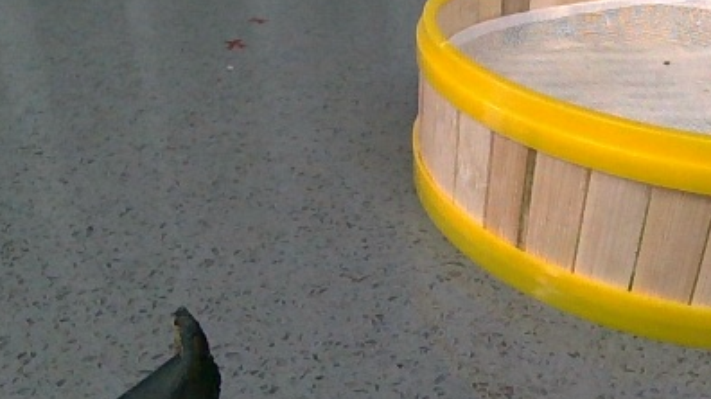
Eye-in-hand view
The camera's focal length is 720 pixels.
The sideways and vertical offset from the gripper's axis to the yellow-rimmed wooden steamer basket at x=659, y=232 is 5.1 centimeters right and 3.5 centimeters down.
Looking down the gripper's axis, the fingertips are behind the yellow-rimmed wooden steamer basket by 9.5 centimeters.
